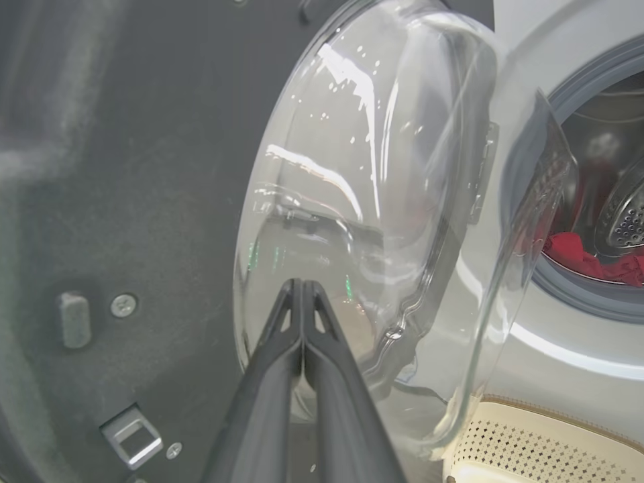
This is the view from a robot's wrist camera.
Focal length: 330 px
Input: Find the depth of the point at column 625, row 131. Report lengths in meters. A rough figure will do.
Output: ~0.39m
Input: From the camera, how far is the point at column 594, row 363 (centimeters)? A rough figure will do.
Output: ~45cm
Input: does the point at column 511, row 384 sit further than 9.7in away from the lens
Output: yep
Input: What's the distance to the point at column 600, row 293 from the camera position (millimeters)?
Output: ~428mm
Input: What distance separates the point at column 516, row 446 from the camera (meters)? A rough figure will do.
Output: ~0.51m
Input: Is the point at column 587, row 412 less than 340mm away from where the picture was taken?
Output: nope
